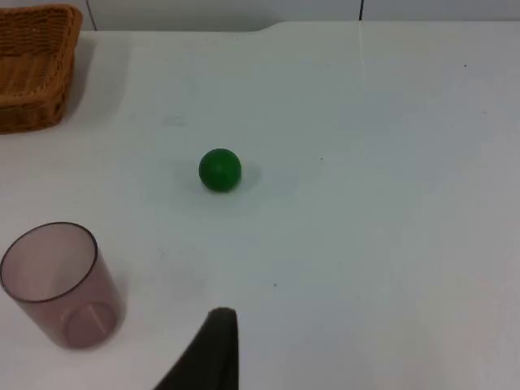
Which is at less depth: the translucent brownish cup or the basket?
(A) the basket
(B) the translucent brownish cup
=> (B) the translucent brownish cup
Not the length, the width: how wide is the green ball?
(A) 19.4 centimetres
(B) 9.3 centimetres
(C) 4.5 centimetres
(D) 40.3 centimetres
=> (C) 4.5 centimetres
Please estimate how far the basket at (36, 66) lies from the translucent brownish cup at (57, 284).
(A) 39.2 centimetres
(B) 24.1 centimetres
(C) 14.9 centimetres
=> (A) 39.2 centimetres
